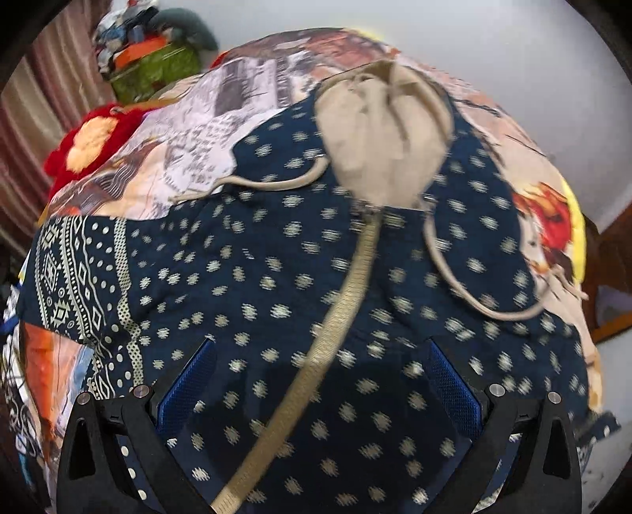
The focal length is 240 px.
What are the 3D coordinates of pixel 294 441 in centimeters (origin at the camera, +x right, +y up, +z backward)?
(-1.4, -10.8, -12.2)

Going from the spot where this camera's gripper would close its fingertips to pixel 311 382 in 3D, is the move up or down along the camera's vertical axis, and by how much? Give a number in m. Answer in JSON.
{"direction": "down", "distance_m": 0.038}

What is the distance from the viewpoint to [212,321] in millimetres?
177

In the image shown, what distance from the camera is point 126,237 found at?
0.223 m

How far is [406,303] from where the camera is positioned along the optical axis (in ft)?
0.462

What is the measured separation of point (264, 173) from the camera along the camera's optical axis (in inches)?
6.87

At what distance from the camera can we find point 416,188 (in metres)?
0.151

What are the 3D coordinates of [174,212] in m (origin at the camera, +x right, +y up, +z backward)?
(-0.159, 0.061, -0.231)

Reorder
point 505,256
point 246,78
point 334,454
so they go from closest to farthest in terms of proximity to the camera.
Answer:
point 334,454 → point 505,256 → point 246,78

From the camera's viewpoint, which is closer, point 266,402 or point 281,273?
point 266,402

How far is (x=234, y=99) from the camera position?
1.074ft

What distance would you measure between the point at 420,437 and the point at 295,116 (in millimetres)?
274

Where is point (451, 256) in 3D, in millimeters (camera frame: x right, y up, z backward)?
(93, 8, -151)

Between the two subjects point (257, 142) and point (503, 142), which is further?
point (503, 142)

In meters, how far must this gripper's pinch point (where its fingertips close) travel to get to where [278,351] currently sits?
0.044

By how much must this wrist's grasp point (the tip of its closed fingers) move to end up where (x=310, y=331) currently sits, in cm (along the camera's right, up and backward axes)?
(-0.6, -0.7, -3.0)

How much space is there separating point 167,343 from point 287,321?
113 millimetres

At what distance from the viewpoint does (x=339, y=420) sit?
0.128m

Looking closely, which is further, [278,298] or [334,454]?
[278,298]

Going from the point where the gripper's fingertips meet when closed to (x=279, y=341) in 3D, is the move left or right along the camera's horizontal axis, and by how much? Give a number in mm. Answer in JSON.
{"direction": "left", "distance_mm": 27}

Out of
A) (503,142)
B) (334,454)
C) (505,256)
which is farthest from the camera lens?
(503,142)

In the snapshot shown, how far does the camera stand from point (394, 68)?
192 mm

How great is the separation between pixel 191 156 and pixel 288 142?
0.159m

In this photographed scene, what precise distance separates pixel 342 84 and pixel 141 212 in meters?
0.296

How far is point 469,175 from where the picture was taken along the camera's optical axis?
0.501 ft

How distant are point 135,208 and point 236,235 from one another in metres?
0.185

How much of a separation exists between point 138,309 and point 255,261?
0.130 m
